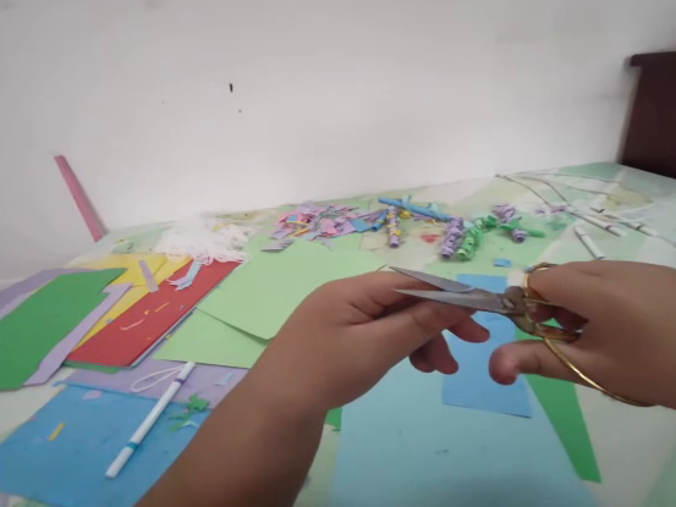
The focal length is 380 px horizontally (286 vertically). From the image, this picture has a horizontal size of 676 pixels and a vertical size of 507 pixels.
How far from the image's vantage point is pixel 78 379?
44.9 centimetres

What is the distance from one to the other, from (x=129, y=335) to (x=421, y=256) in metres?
0.429

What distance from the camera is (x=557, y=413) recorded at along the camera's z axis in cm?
33.0

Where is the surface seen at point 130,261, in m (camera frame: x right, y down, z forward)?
(-0.407, 0.019, 0.740)

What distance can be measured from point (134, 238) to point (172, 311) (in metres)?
0.427

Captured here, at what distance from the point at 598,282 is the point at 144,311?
55.4 centimetres

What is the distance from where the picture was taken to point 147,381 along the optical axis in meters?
0.430

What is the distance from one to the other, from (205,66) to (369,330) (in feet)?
2.687

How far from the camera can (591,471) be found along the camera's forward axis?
29.2 cm

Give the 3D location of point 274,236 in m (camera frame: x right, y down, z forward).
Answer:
(-0.121, -0.044, 0.729)

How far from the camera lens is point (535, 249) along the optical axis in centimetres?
58.1

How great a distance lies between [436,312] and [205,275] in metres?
0.528

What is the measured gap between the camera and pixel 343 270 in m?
0.594

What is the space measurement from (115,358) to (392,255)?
0.416 m

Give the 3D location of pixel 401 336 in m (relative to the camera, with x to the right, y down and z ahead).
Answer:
(0.026, 0.046, 0.167)

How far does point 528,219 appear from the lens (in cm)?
65.1

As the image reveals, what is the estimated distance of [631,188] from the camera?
2.345 ft

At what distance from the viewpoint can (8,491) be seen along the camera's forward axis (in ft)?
1.107
